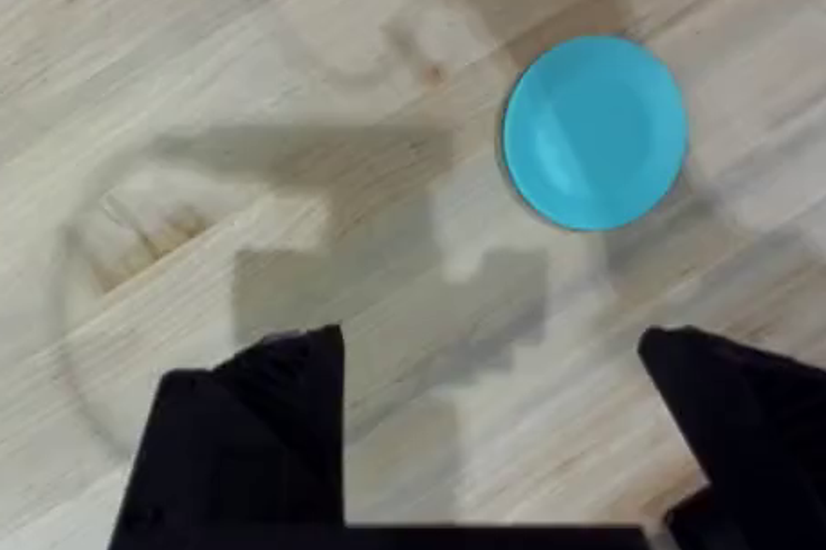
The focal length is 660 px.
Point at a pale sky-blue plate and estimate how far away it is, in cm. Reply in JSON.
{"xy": [596, 110], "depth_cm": 39.6}
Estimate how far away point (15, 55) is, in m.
0.364
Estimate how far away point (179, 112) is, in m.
0.377
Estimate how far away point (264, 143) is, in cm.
38.4
